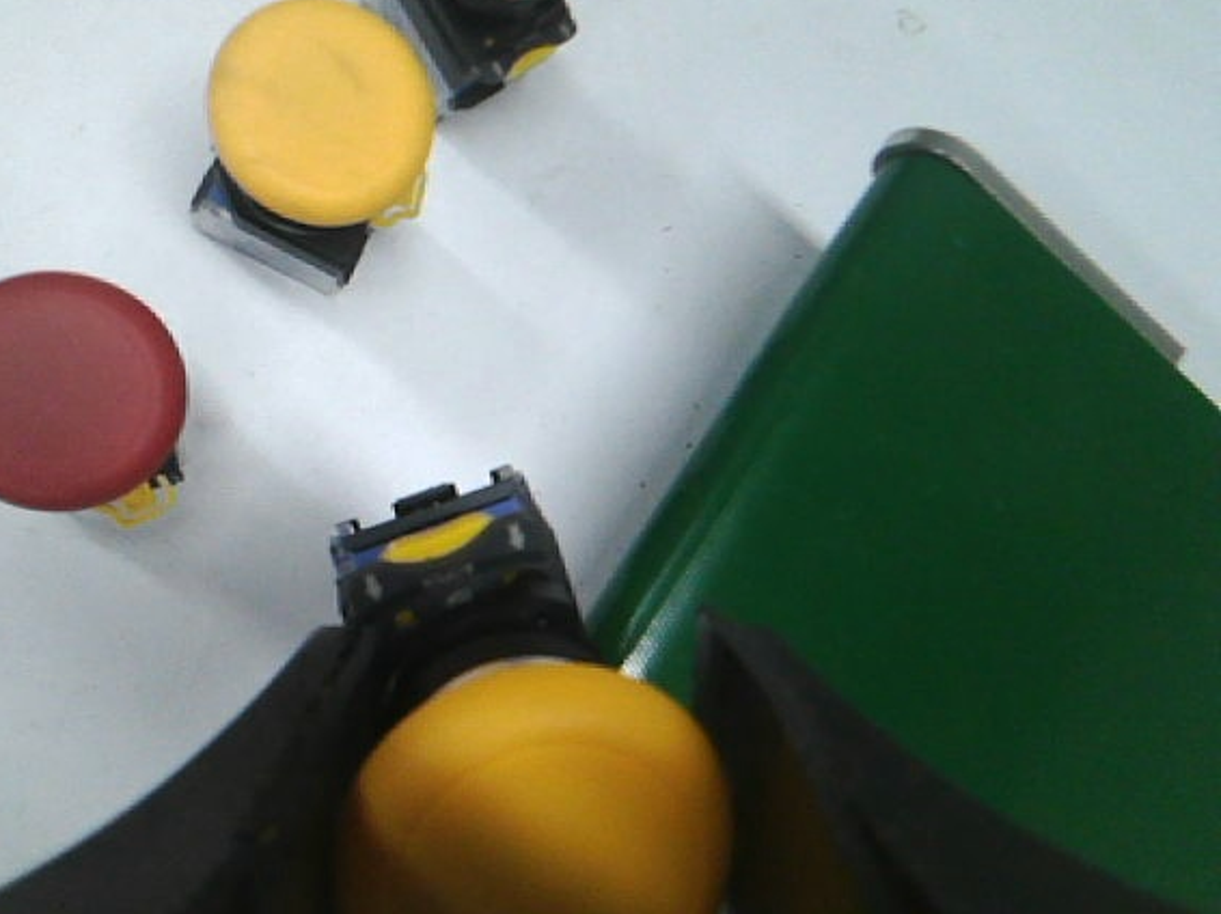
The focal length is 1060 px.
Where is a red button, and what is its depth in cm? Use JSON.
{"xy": [52, 393], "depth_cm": 16.8}
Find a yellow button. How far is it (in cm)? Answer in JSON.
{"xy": [322, 98], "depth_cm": 18.1}
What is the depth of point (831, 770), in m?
0.088
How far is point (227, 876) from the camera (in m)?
0.072
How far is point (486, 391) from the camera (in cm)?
26.5
